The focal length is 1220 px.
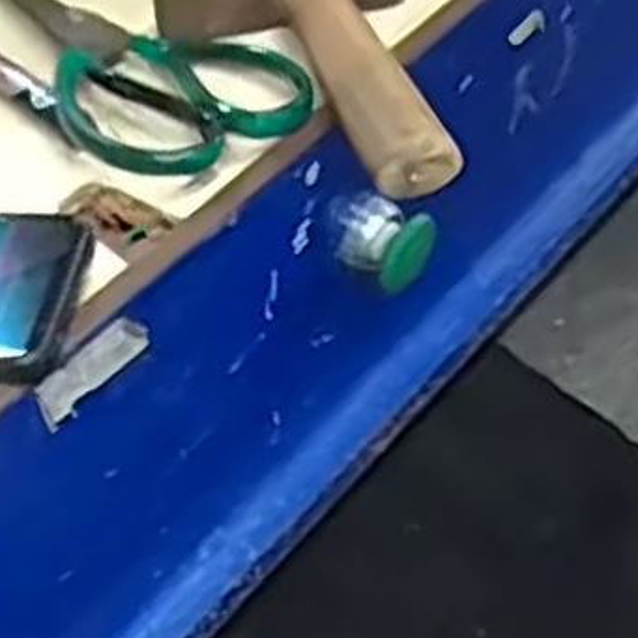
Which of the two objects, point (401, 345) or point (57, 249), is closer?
point (57, 249)

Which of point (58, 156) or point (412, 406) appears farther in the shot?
point (412, 406)

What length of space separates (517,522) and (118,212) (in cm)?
31.8

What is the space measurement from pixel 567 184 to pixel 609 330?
119mm

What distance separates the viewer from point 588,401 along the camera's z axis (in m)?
0.78

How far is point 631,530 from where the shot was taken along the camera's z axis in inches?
26.40

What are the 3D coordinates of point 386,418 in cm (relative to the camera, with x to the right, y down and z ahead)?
(3.6, 5.3, 64.7)

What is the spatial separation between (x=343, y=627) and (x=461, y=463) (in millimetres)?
121

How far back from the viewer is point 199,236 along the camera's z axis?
1.482ft

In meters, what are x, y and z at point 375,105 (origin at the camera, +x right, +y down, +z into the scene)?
(0.020, -0.078, 0.456)

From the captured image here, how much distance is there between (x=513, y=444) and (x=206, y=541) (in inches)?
8.44

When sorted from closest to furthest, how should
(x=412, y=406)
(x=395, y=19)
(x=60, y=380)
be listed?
(x=60, y=380)
(x=395, y=19)
(x=412, y=406)

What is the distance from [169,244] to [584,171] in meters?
0.39

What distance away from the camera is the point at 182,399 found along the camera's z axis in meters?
0.50

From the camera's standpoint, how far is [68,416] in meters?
0.43

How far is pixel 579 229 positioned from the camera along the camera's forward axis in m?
0.76

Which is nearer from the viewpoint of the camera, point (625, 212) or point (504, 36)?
point (504, 36)

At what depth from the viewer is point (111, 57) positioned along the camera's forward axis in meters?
0.53

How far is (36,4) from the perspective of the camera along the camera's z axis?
53.7cm

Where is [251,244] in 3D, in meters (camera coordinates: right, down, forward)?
(-0.027, -0.029, 0.485)

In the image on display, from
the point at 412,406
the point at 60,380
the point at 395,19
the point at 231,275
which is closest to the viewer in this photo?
the point at 60,380

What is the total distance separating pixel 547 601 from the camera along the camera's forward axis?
0.66 metres

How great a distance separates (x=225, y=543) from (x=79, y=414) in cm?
16.8
